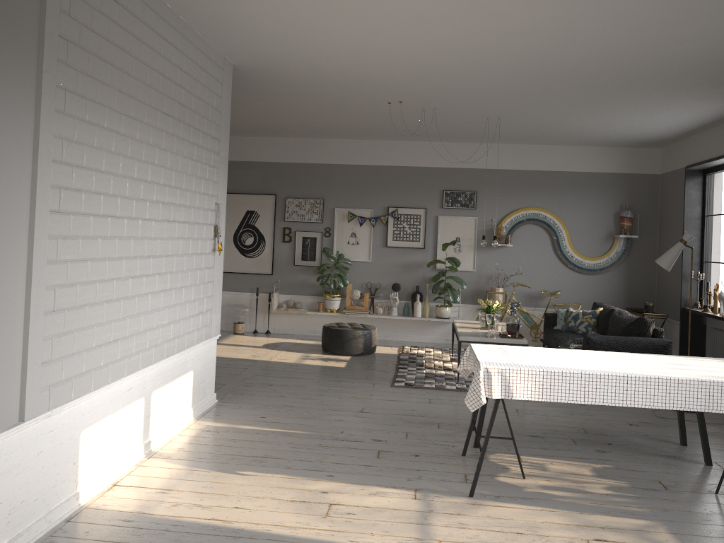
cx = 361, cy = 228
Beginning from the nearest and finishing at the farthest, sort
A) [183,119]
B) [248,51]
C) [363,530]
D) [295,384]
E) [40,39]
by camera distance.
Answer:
1. [40,39]
2. [363,530]
3. [183,119]
4. [248,51]
5. [295,384]

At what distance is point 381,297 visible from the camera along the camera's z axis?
943 cm

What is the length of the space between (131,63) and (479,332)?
4.73 m

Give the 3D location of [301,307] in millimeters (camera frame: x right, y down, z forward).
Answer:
(-911, 1193, 9428)

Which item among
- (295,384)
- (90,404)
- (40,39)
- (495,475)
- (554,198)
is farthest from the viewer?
(554,198)

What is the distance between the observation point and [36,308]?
2880 mm

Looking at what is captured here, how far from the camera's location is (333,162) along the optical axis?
955 cm

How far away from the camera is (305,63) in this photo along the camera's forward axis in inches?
215

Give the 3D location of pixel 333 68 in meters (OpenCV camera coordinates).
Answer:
(-0.25, -1.43, 5.56)

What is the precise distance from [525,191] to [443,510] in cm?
646

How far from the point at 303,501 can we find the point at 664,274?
22.9ft

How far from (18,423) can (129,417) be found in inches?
45.4

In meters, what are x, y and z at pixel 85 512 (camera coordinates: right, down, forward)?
(-1.44, 1.48, 3.27)

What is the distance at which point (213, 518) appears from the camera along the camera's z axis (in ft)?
10.7

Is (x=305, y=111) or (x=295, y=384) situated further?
(x=305, y=111)

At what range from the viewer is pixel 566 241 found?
914 cm

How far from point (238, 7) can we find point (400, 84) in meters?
2.21

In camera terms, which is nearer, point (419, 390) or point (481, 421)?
point (481, 421)

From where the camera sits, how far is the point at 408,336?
9359mm

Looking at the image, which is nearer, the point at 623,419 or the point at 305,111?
the point at 623,419

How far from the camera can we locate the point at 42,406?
9.72 feet

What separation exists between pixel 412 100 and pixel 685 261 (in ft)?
14.1

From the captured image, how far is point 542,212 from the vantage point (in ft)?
30.1
